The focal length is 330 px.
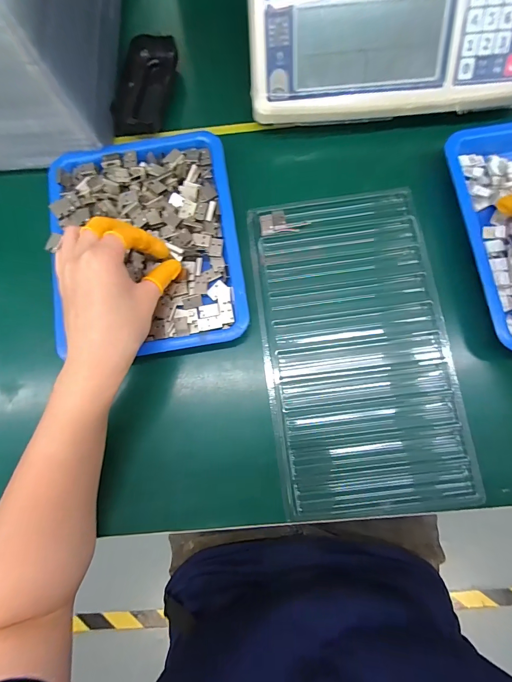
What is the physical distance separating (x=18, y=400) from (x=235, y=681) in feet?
0.948

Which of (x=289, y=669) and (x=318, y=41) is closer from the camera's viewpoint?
(x=289, y=669)

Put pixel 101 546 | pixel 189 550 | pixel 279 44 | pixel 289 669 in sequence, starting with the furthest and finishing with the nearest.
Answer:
pixel 101 546, pixel 189 550, pixel 279 44, pixel 289 669

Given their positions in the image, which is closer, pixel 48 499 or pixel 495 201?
pixel 48 499

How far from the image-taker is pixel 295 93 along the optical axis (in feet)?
1.034

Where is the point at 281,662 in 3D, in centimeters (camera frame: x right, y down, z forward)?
(1.8, 23.3, 23.7)

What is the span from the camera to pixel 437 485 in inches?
10.76

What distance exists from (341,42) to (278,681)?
51.4cm

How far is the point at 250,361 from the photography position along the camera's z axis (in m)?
0.307

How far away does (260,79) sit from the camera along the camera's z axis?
310mm

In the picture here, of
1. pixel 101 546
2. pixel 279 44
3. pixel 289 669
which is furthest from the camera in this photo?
pixel 101 546

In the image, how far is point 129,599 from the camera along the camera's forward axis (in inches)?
44.46

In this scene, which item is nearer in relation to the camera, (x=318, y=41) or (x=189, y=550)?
(x=318, y=41)

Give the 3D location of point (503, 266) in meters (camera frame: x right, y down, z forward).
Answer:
(0.226, -0.068, 0.300)

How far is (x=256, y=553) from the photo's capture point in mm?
393

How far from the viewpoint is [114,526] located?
0.285 meters

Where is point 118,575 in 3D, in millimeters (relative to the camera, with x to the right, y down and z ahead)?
(-485, 828, 1154)

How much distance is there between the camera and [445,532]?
1186 millimetres

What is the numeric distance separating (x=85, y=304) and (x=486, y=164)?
385 mm

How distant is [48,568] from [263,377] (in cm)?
22.4

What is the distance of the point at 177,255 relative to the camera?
0.315 m

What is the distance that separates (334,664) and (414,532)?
9.03 inches

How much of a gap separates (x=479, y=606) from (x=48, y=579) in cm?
115.5
